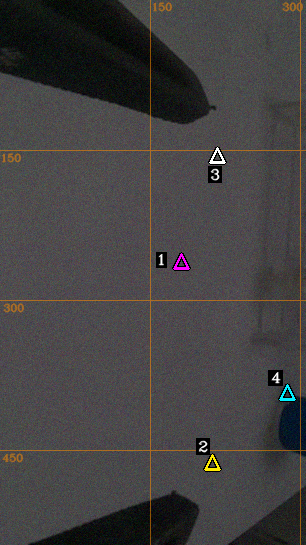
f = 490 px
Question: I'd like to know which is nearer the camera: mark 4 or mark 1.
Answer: Mark 1.

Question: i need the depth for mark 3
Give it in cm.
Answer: 42.1 centimetres.

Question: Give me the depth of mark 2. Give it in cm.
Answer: 44.6 centimetres.

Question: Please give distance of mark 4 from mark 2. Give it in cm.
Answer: 15.0 centimetres.

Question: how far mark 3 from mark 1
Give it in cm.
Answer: 10.2 centimetres.

